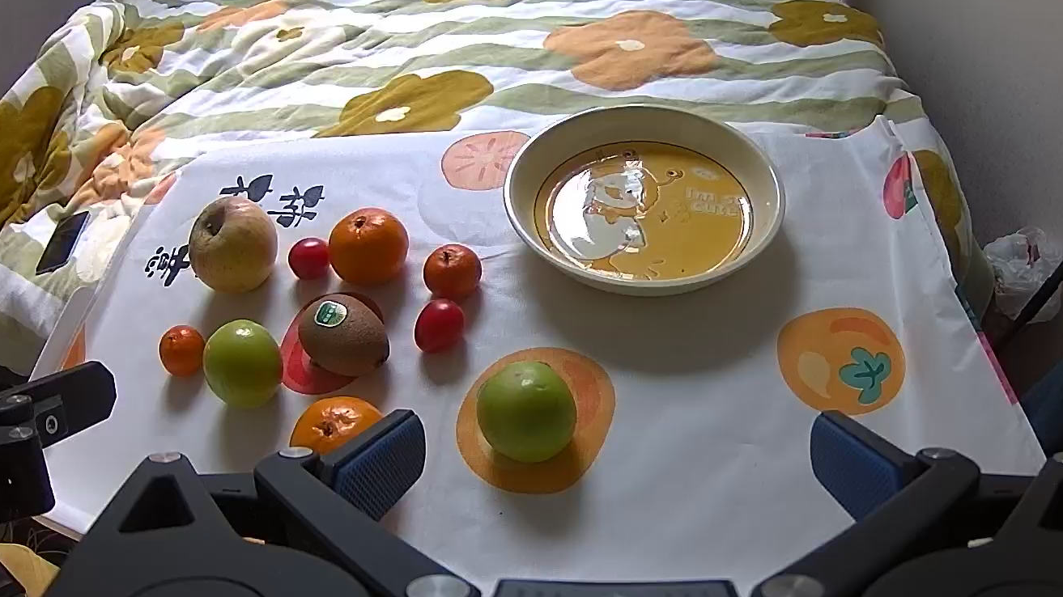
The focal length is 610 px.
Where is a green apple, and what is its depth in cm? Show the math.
Pixel: (525, 409)
Opposite edges: (497, 371), (556, 454)
Apparent size = sqrt((556 - 497)^2 + (454 - 371)^2) = 102 px
Physical size: about 5.4 cm
Distance = focal length * physical size / apparent size = 610 * 5.4 / 102 = 32.3 cm
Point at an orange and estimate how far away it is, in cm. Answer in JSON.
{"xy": [368, 245], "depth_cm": 38.4}
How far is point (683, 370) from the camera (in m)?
0.36
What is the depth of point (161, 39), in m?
1.04
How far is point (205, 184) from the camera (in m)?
0.49
